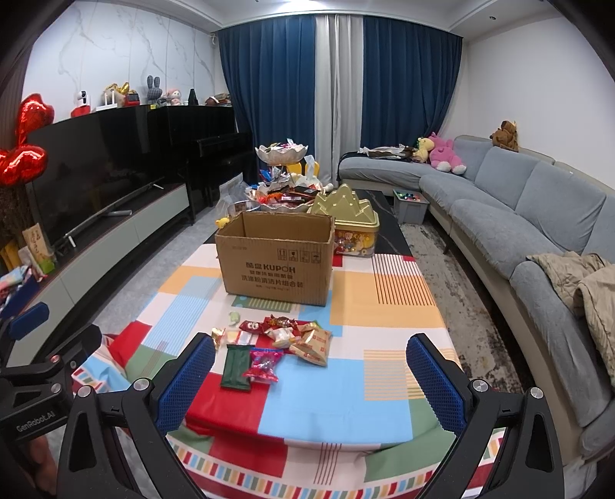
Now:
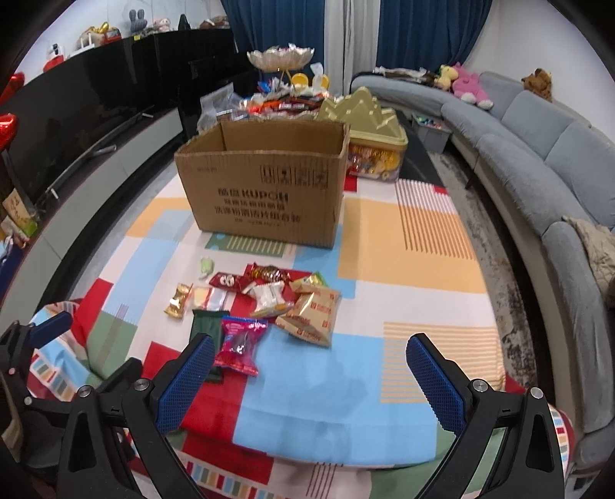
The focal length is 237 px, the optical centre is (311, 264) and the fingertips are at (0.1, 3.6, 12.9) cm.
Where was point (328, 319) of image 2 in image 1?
[324, 346]
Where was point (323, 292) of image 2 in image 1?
[320, 330]
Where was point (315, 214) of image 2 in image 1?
[313, 281]
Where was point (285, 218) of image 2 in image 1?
[292, 284]
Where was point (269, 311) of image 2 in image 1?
[284, 342]
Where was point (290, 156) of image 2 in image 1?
[297, 243]
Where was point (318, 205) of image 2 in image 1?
[315, 275]
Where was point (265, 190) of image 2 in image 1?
[280, 265]
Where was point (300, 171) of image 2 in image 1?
[303, 252]
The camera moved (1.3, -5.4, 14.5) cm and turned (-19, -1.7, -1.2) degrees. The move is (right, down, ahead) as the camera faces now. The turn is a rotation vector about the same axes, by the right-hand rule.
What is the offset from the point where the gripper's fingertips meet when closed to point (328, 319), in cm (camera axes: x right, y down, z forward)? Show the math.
Same point in image 1: (324, 346)
Lens distortion: too large to triangulate
Estimated depth ≈ 26.0 cm
Right of the camera ≈ 2.0 cm
Down from the camera ≈ 6.2 cm
From the fingertips = (right, down, depth) − fingertips = (2.0, 6.2, 26.0) − (0.1, 3.6, 12.9) = (1.9, 2.6, 13.1) cm
Between the fingers? no
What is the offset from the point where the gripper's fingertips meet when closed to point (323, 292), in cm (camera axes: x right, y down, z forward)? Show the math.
Same point in image 1: (320, 330)
Lens distortion: too large to triangulate
Estimated depth ≈ 26.9 cm
Right of the camera = (x − centre x) × depth / focal length = (323 − 311) × 26.9 / 237 = 1.4 cm
Down from the camera = (y − centre y) × depth / focal length = (292 − 264) × 26.9 / 237 = 3.2 cm
From the fingertips = (right, down, depth) − fingertips = (1.4, 3.2, 26.9) − (0.1, 3.6, 12.9) = (1.3, -0.4, 14.0) cm
Between the fingers? no
